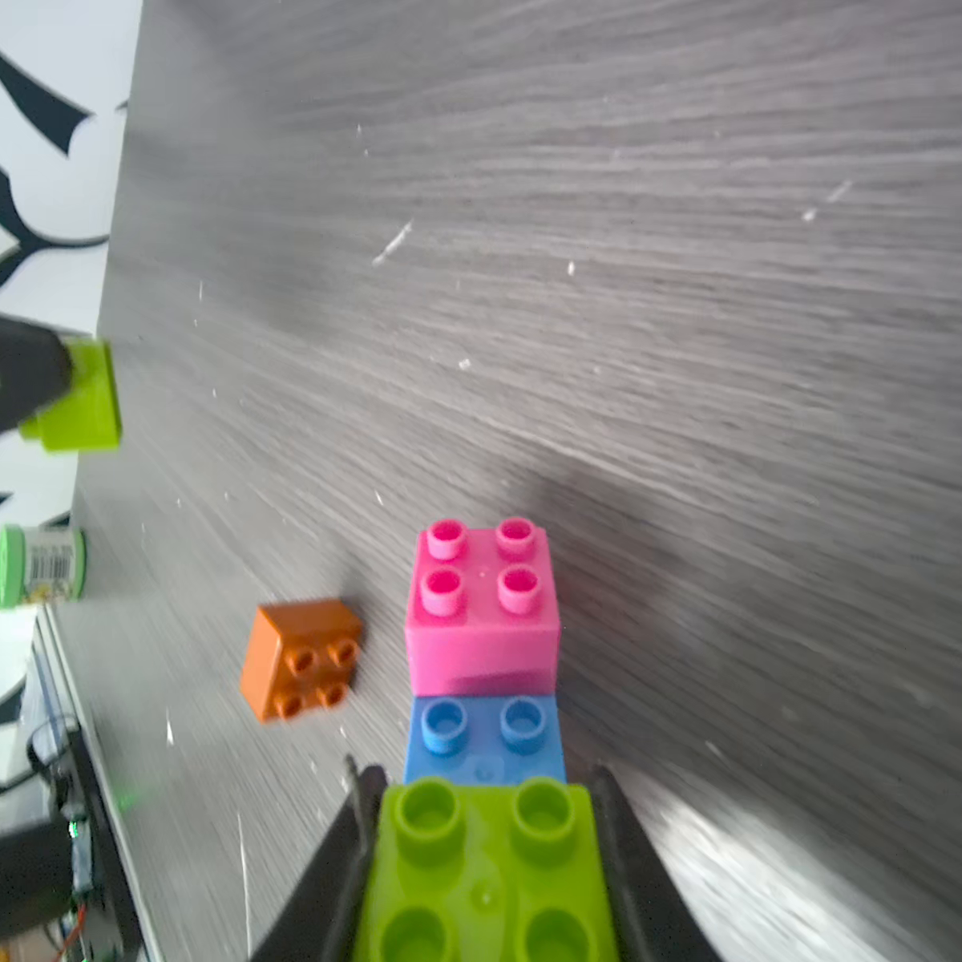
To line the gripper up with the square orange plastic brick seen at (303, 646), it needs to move 6.8 centimetres to the left.
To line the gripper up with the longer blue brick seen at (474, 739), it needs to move 0.7 centimetres to the left.
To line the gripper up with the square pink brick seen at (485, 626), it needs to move 0.5 centimetres to the left.
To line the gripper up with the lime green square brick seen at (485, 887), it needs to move 0.3 centimetres to the left.
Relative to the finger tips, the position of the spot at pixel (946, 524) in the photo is higher.
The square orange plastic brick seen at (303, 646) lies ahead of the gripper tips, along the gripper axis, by 7.4 centimetres.
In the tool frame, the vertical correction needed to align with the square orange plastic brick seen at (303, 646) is 3.7 centimetres down.
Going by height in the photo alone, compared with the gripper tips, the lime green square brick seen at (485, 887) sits lower.
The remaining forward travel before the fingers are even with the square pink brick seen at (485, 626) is 1.9 centimetres.
